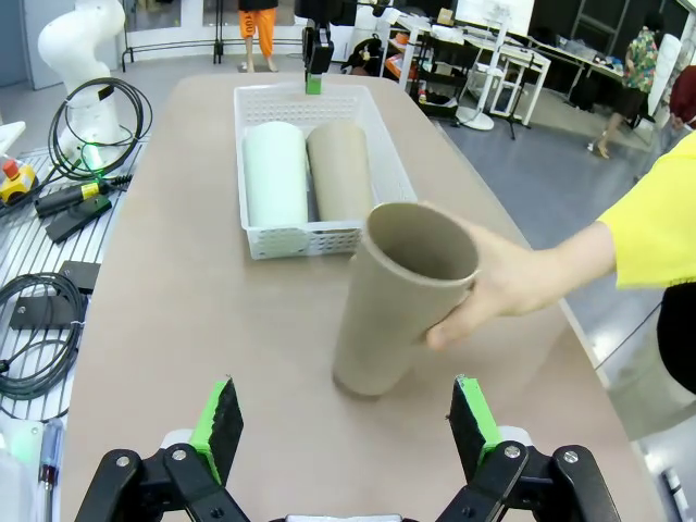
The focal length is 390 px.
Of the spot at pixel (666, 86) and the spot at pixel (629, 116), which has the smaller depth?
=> The spot at pixel (629, 116)
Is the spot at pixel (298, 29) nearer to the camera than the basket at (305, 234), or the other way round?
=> The basket at (305, 234)
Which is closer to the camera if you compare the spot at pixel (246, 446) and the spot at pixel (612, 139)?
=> The spot at pixel (246, 446)
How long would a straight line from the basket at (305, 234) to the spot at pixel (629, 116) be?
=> 3.84 meters
